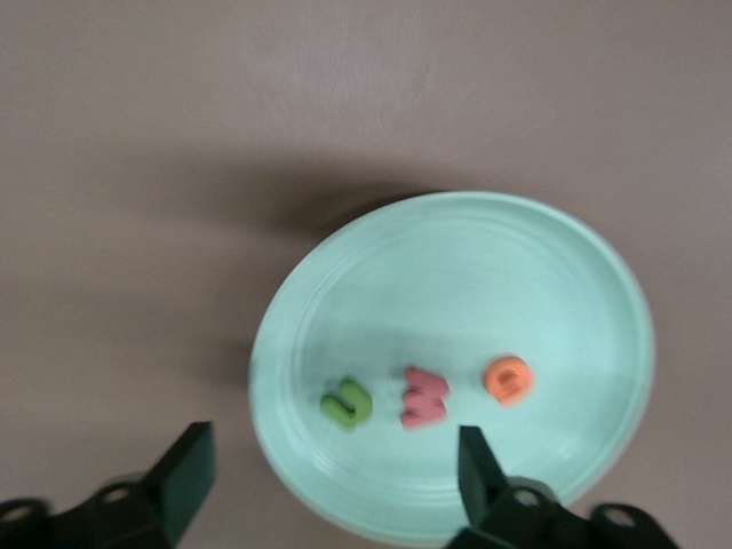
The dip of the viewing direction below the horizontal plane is 73 degrees.
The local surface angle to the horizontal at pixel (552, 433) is 23 degrees.
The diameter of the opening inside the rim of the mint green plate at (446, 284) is 19.1 centimeters.
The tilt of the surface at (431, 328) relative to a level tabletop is 1 degree.
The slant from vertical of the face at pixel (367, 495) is 59 degrees.
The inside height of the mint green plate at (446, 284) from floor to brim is 2.2 centimeters.
